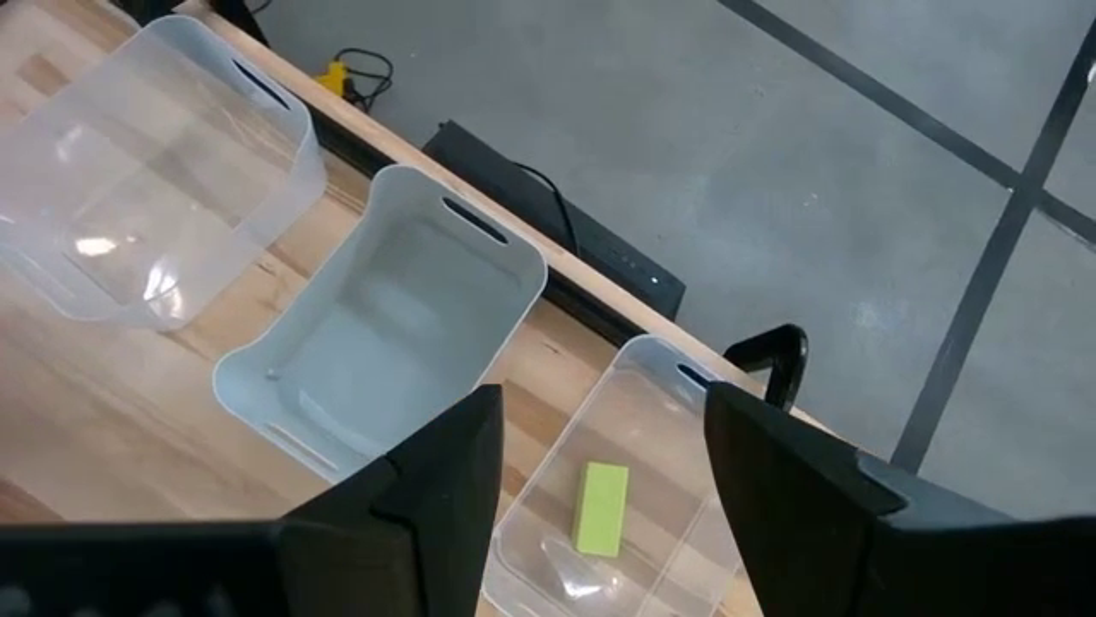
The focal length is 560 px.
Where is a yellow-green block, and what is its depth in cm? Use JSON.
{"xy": [603, 491], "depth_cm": 39.0}
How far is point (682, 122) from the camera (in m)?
1.55
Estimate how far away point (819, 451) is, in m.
0.07
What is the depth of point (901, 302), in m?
1.49
